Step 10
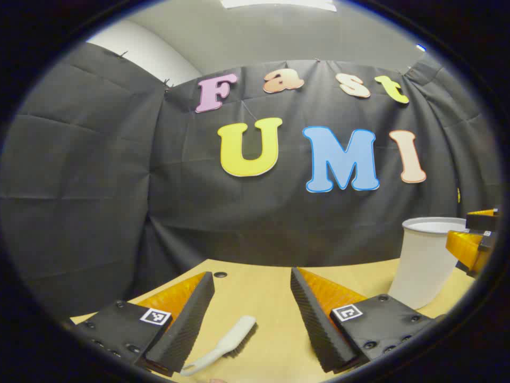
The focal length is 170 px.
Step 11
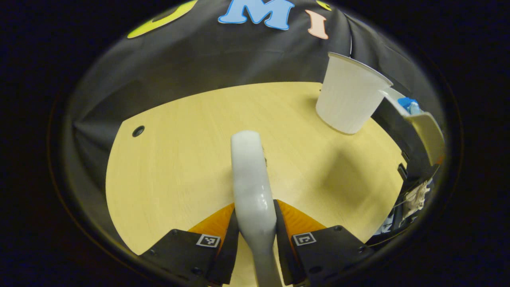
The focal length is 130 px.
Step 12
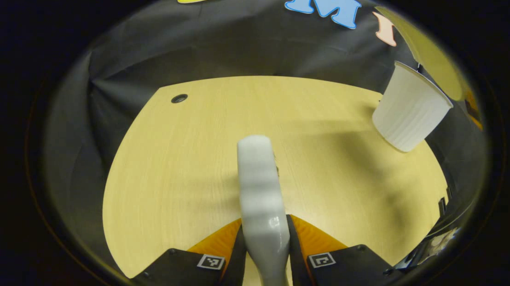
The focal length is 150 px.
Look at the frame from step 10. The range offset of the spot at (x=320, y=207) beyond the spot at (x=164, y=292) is 0.431 m.
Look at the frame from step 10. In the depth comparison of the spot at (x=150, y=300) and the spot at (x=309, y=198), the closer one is the spot at (x=150, y=300).
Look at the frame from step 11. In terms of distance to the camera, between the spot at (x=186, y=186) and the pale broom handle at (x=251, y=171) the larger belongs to the spot at (x=186, y=186).
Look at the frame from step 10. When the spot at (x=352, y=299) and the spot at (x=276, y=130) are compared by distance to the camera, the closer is the spot at (x=352, y=299).
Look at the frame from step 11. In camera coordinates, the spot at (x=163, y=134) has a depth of 0.298 m.
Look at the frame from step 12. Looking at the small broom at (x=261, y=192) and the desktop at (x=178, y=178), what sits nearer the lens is the small broom.
